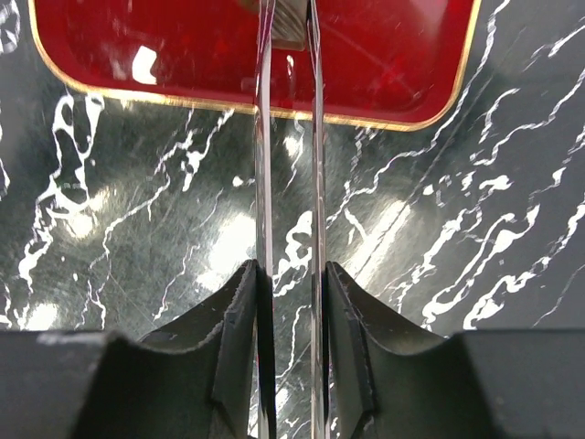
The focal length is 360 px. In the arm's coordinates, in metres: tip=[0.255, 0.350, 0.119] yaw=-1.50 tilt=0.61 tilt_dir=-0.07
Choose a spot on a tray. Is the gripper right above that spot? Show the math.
Tray: at (393, 56)
Going straight down, the gripper lands at: (279, 211)
Error right in the picture ≈ 0.074 m
Error up in the picture ≈ 0.100 m
Picture right, in the arm's axes = (cos(yaw), sin(yaw)) = (cos(-1.50), sin(-1.50)) = (0.071, -0.997)
Picture up, in the arm's axes = (-sin(yaw), cos(yaw)) = (0.997, 0.071)
Move = error right × picture right + error up × picture up = 0.074 × (0.071, -0.997) + 0.100 × (0.997, 0.071) = (0.105, -0.067) m
Goal = tip + move = (0.255, 0.350) + (0.105, -0.067) = (0.360, 0.283) m
Length of the move = √(0.105² + (-0.067)²) = 0.125 m
Lined up (within 0.02 m)? 0.125 ≥ 0.02, so no
